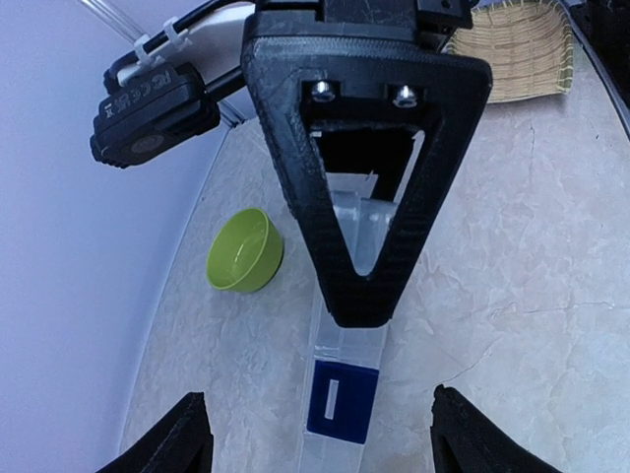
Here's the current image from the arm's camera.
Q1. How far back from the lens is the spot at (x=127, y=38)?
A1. 60.3 cm.

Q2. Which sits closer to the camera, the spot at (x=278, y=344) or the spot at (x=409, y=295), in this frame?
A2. The spot at (x=409, y=295).

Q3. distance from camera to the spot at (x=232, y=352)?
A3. 40.7 cm.

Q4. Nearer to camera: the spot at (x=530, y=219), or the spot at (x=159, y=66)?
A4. The spot at (x=159, y=66).

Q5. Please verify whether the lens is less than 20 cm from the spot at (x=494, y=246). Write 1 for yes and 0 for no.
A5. 0

